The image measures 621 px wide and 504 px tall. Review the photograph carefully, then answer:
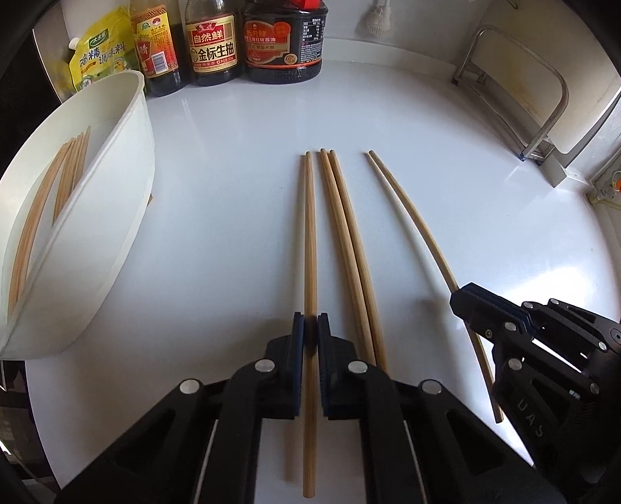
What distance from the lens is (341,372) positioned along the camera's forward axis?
0.250 feet

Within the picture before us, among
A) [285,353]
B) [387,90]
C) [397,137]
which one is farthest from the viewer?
[387,90]

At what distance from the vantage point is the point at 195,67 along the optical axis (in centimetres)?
21.3

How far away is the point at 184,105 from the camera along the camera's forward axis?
0.220m

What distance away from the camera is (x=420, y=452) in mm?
47

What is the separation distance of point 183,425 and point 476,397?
179 millimetres

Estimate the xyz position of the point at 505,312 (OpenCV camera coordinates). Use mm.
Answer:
(102, 31, 92)

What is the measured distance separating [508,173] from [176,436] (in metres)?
0.375

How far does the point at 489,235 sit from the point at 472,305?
0.101 m

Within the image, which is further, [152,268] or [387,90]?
[387,90]

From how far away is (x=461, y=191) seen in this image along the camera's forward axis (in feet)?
0.629

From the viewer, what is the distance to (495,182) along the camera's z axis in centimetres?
20.7

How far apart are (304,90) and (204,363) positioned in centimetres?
28.7

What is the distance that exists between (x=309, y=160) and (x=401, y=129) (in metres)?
0.120

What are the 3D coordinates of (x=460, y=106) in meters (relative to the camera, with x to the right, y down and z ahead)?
(0.240, -0.236, 0.278)

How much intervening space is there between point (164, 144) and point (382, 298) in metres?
0.237

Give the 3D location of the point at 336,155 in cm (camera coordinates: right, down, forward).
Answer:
(2.2, -8.2, 19.1)

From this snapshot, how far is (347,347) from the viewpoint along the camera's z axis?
0.092 meters

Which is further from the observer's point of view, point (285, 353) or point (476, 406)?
point (476, 406)

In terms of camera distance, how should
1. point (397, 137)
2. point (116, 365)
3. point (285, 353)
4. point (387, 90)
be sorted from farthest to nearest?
point (387, 90)
point (397, 137)
point (116, 365)
point (285, 353)

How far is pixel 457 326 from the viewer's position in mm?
139

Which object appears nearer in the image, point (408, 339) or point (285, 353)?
point (285, 353)

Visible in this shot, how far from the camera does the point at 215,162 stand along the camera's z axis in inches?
7.06
